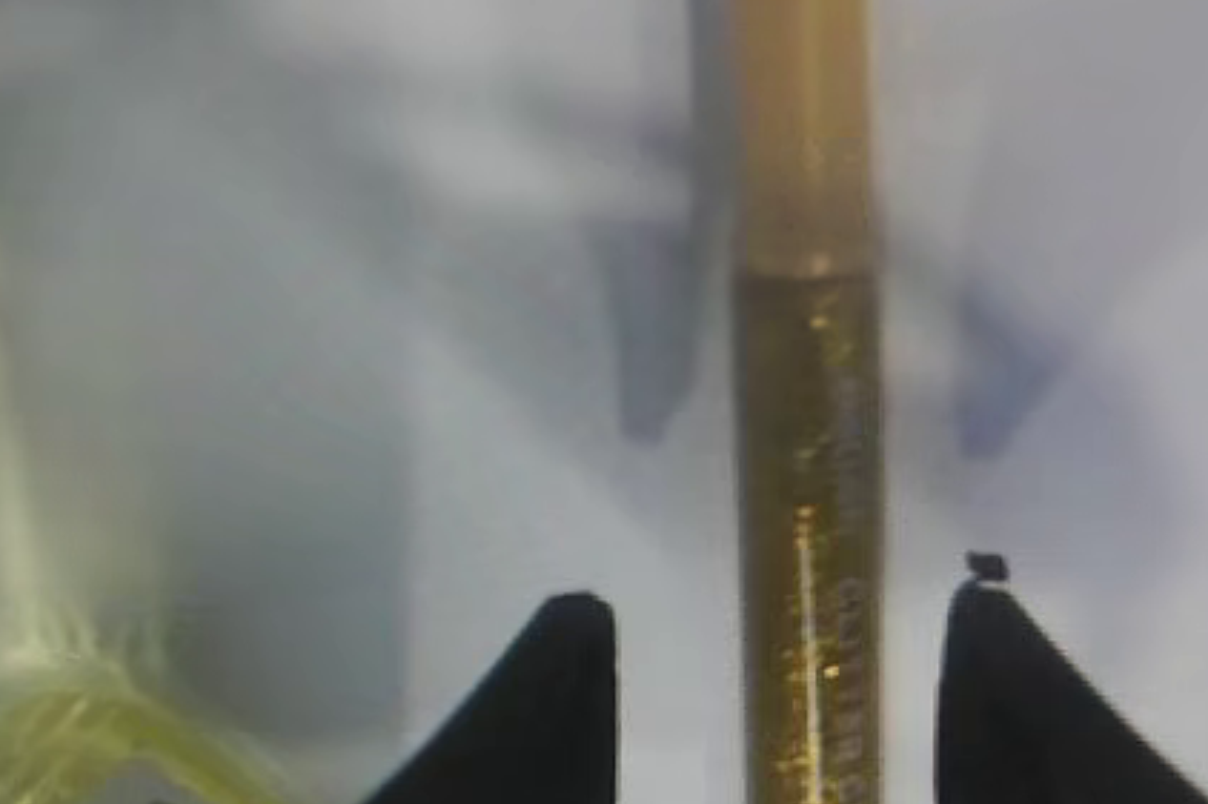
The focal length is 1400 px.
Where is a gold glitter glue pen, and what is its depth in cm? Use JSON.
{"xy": [808, 307], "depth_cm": 13.1}
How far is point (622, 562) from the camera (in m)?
0.149
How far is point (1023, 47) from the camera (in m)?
0.132
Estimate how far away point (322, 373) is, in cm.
14.5
